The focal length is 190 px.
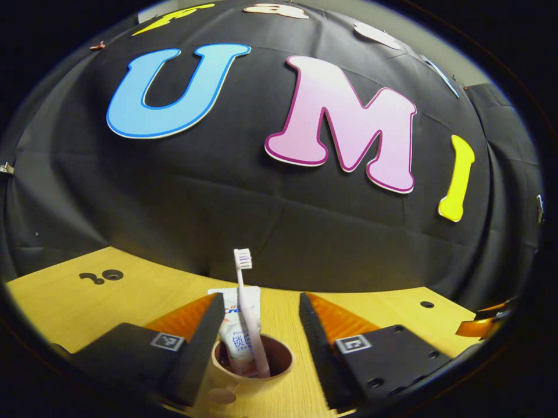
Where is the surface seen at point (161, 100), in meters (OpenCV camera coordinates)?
(-0.219, -0.241, 0.247)

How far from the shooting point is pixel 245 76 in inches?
10.22

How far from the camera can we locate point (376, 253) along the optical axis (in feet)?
1.237

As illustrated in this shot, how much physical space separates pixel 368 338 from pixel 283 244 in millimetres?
294

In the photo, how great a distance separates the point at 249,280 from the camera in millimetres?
386

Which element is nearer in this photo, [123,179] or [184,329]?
[184,329]

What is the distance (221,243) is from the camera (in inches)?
13.72

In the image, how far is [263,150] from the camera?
0.964 feet

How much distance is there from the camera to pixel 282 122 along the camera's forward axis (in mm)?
287

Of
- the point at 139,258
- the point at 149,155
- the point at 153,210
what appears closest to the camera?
the point at 149,155

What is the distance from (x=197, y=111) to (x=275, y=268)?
380 mm

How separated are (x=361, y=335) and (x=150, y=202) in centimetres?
39.5

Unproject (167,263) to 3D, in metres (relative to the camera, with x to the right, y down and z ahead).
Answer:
(-0.265, 0.150, 0.371)

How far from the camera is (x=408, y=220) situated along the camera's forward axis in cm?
35.8

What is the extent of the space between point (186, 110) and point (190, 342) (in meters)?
0.360

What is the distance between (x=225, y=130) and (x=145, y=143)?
16.0 centimetres

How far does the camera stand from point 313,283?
15.54 inches

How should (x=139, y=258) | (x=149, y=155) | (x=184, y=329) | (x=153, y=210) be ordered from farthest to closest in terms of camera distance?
(x=139, y=258)
(x=153, y=210)
(x=149, y=155)
(x=184, y=329)

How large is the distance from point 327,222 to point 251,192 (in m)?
0.154

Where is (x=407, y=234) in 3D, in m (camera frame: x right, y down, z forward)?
(0.311, 0.066, 0.369)

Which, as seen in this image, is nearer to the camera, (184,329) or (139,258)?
(184,329)

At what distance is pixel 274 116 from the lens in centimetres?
28.4

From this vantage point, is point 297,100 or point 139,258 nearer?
point 297,100
